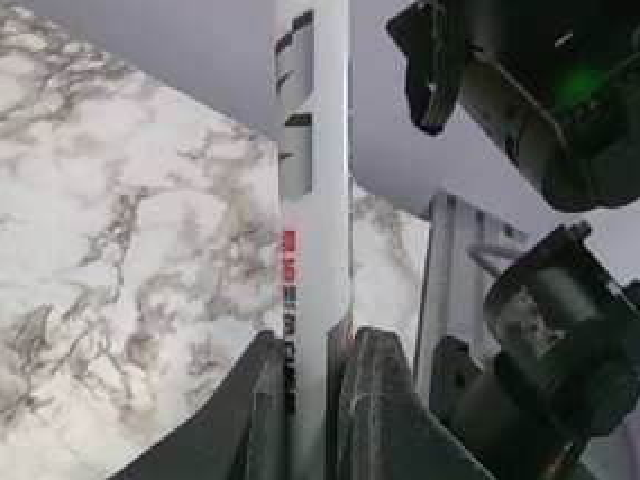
Query: How far does the camera sit from the spot at (250, 178)?
Result: 65.5 centimeters
Query: Find the depth of the spot at (315, 202).
Result: 11.7 centimeters
Query: I'd like to know how much farther the spot at (450, 211) is than the spot at (582, 306) from where the camera is.
Result: 33.0 centimeters
Query: Work out how far the spot at (497, 333) is from the camera's viewpoint.
Result: 46.0 centimeters
Query: Please report the distance between the lens and the spot at (508, 339).
Result: 45.1 centimeters
Query: is the spot at (564, 346) further away than 30 centimeters from cam
Result: Yes
Query: distance from the spot at (315, 202) to the spot at (450, 211)?
Result: 64.5 centimeters
